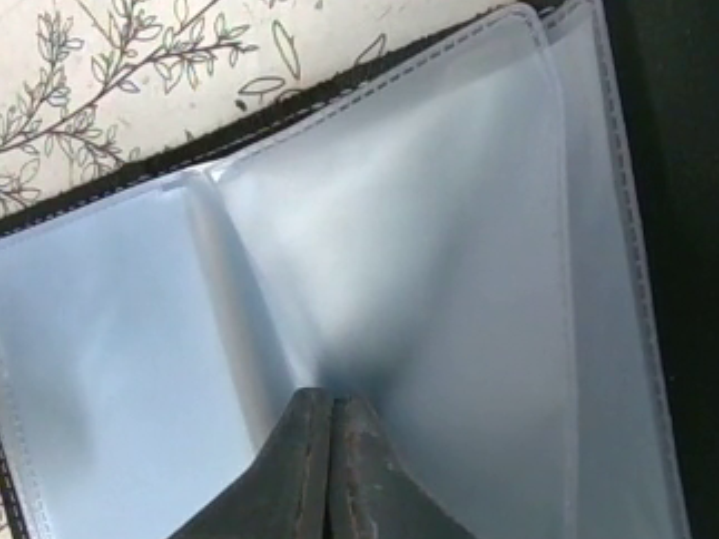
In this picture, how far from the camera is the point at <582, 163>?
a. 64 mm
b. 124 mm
b
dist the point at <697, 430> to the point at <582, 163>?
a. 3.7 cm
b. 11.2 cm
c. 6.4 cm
a
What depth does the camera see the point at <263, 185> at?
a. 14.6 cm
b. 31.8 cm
a
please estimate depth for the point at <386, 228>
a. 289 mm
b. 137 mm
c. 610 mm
b
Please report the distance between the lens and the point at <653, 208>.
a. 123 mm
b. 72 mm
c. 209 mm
a
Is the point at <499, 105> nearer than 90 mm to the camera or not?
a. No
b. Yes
a
